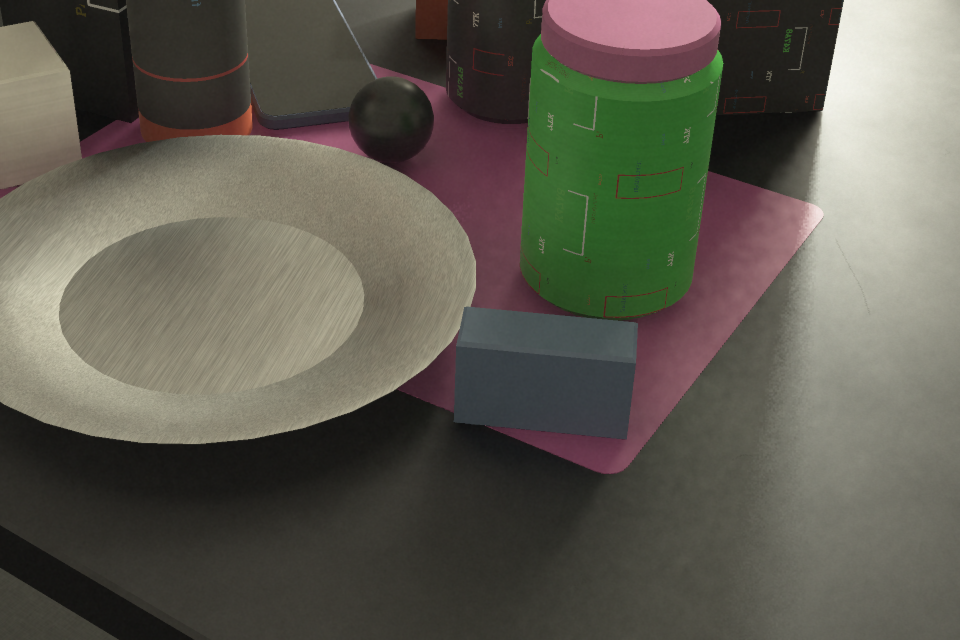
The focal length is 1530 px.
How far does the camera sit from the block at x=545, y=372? Around 592 millimetres.
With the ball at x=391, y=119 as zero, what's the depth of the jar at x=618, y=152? Around -129 millimetres.
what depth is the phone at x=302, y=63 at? Around 839 millimetres.
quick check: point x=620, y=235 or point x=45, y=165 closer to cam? Point x=620, y=235.
